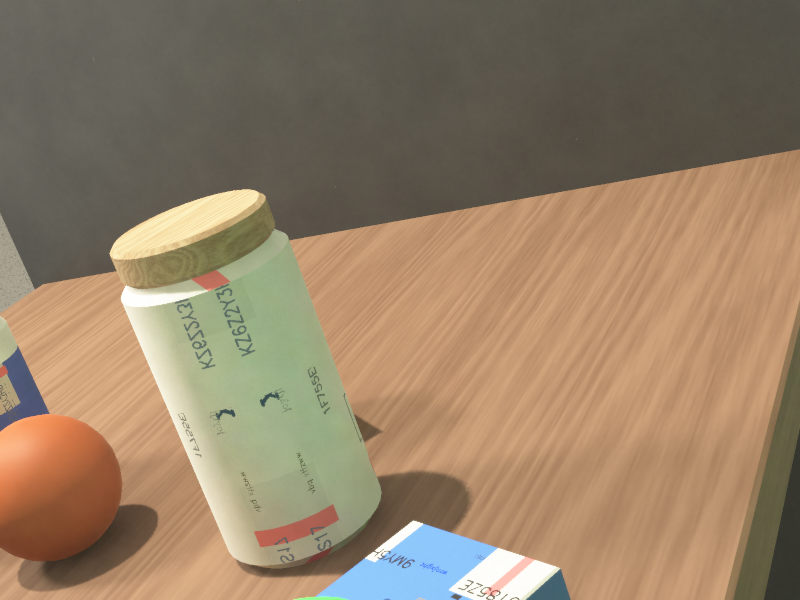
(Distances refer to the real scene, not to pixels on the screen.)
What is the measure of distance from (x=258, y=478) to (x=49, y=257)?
2.128 ft

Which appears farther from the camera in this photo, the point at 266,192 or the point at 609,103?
the point at 266,192

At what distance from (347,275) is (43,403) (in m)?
0.26

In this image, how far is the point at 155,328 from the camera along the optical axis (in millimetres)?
442

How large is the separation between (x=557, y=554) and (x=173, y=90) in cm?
59.7

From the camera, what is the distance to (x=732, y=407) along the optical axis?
485 millimetres

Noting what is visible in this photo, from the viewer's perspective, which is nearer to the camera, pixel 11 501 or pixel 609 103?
pixel 11 501

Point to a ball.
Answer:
[55, 487]

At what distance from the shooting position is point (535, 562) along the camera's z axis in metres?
0.38

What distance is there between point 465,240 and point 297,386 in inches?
14.16

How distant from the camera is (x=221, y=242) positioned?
1.420 ft

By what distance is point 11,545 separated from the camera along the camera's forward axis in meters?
0.52

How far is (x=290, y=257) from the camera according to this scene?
458 mm

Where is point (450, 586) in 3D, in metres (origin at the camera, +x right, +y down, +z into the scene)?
(0.016, 0.091, 0.379)

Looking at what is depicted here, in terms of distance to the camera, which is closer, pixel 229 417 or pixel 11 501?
pixel 229 417

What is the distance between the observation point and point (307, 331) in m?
0.46

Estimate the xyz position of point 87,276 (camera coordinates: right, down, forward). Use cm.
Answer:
(-27.2, -2.0, 103.8)

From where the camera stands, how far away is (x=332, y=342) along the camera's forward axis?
2.293 feet
